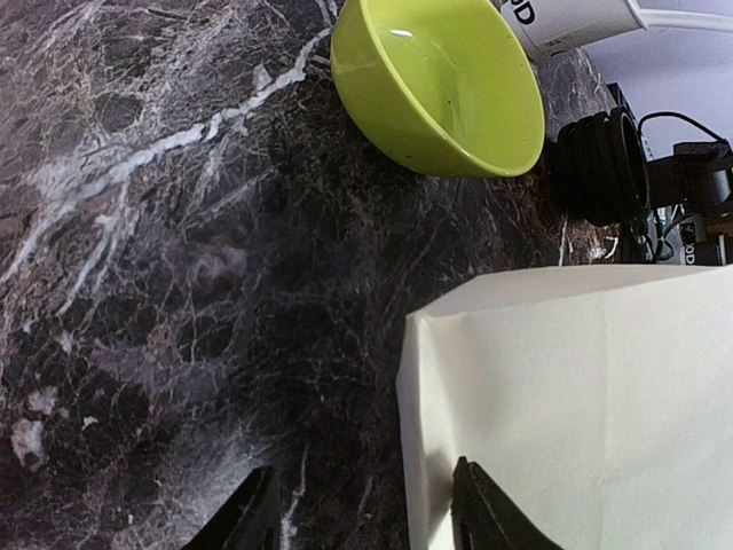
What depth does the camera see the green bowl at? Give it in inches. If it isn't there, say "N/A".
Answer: Approx. 7.4 inches
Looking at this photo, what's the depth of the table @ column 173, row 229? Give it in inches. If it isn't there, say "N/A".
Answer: Approx. 4.7 inches
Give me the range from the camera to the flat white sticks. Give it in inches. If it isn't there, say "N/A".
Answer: N/A
